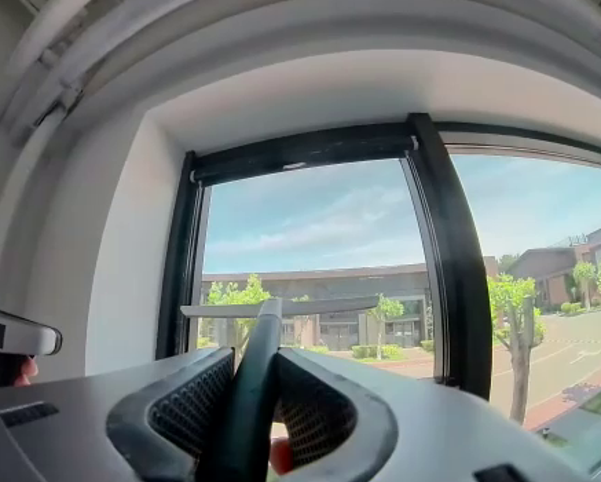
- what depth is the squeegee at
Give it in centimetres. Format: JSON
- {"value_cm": 10.6}
